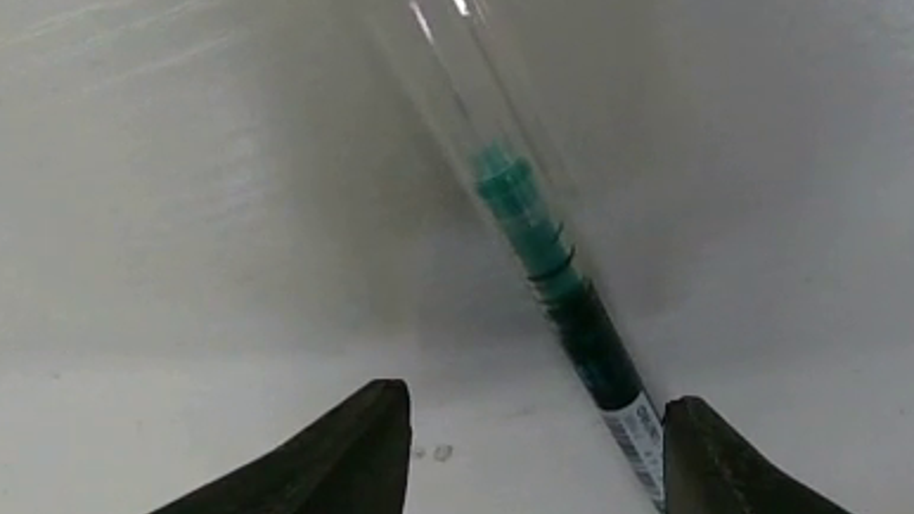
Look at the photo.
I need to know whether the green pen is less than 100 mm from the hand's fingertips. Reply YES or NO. YES
